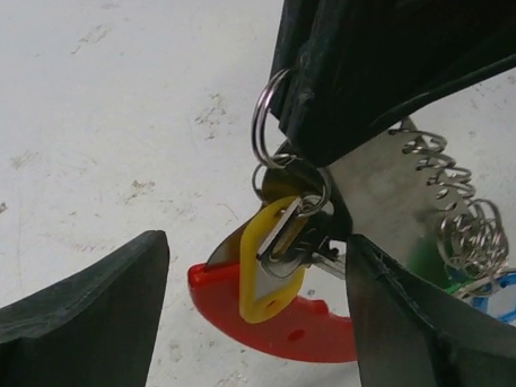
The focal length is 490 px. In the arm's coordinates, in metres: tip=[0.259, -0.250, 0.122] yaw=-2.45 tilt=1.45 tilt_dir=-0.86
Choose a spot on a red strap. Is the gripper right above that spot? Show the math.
Red strap: at (305, 335)
Where the gripper would land: (300, 339)
Error right in the picture ~ 0.010 m
Error up in the picture ~ -0.019 m
Picture right, in the arm's axes = (cos(yaw), sin(yaw)) = (cos(-2.45), sin(-2.45)) = (-0.770, -0.638)
Picture up, in the arm's axes = (-sin(yaw), cos(yaw)) = (0.638, -0.770)
Move = error right * picture right + error up * picture up = 0.010 * (-0.770, -0.638) + (-0.019) * (0.638, -0.770) = (-0.020, 0.008) m
Target = tip + move = (0.259, -0.250) + (-0.020, 0.008) = (0.239, -0.242) m
Length of the move = sqrt((-0.020)**2 + 0.008**2) = 0.022 m
Lined up (within 0.02 m)? 0.022 >= 0.02, so no
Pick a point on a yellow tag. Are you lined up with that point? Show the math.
Yellow tag: at (255, 309)
Where the gripper would land: (300, 339)
Error right in the picture ~ 0.001 m
Error up in the picture ~ -0.021 m, ignoring height (the point only appears above the landing spot because of the viewpoint)
Picture right, in the arm's axes = (cos(yaw), sin(yaw)) = (cos(-2.45), sin(-2.45)) = (-0.770, -0.638)
Picture up, in the arm's axes = (-sin(yaw), cos(yaw)) = (0.638, -0.770)
Move = error right * picture right + error up * picture up = 0.001 * (-0.770, -0.638) + (-0.021) * (0.638, -0.770) = (-0.014, 0.016) m
Target = tip + move = (0.259, -0.250) + (-0.014, 0.016) = (0.245, -0.234) m
Length of the move = sqrt((-0.014)**2 + 0.016**2) = 0.021 m
Lined up (within 0.02 m)? 0.021 >= 0.02, so no
